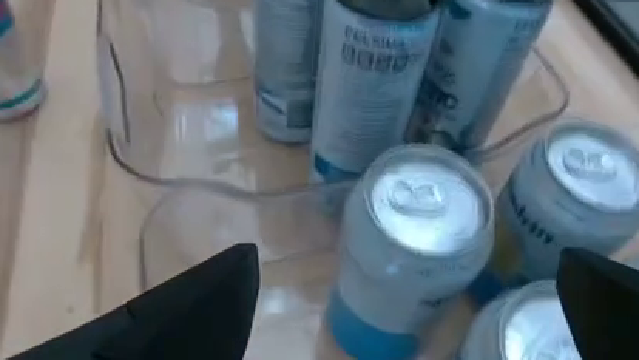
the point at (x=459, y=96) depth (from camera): 295 millimetres.
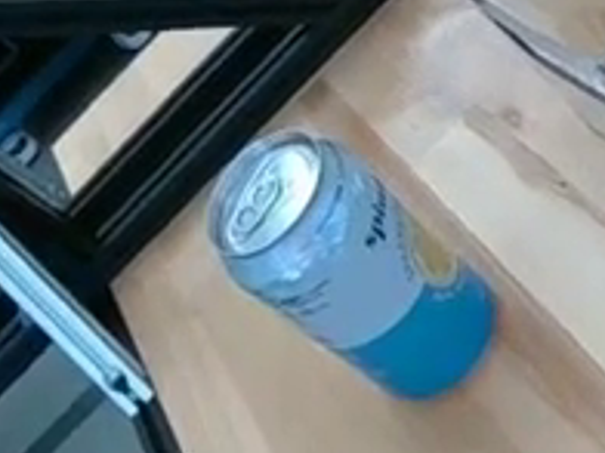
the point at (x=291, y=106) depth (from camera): 626 millimetres.
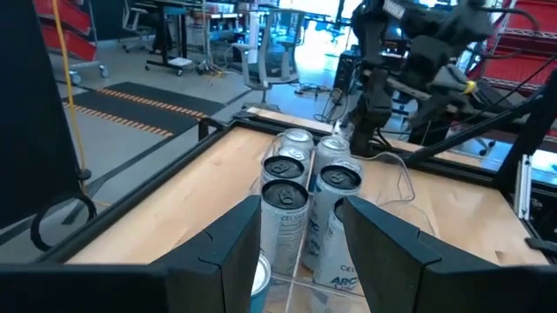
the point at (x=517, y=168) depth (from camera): 662 millimetres.
